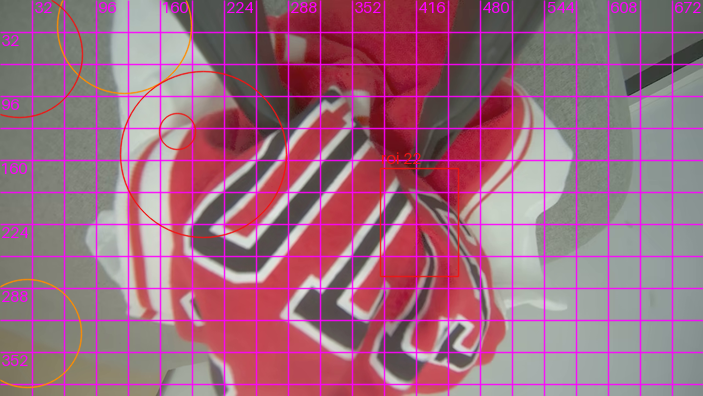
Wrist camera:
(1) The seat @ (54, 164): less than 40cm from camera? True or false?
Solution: True.
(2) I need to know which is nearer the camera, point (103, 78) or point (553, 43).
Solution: Point (553, 43).
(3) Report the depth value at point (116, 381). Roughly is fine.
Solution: About 74cm.
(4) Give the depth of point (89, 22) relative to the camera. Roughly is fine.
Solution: About 15cm.
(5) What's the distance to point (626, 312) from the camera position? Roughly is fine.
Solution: About 30cm.
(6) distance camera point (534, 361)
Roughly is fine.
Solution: About 33cm.
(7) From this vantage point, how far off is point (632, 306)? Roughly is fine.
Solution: About 30cm.
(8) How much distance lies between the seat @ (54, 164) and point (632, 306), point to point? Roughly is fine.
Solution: About 63cm.
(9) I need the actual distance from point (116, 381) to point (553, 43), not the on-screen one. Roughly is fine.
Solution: About 120cm.
